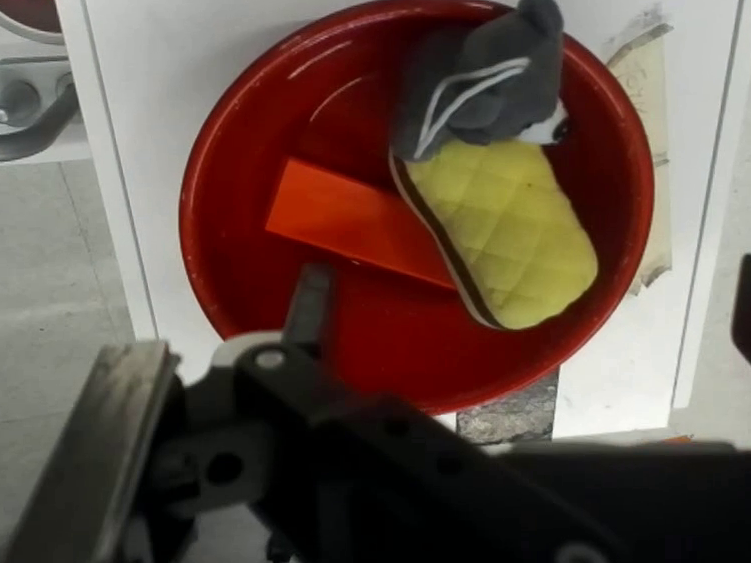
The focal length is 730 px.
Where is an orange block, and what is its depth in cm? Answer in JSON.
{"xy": [340, 215], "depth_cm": 27.7}
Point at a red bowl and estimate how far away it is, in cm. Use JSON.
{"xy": [304, 108], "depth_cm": 27.3}
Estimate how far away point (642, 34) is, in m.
0.281
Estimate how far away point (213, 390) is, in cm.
11.6
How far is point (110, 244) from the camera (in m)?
1.245
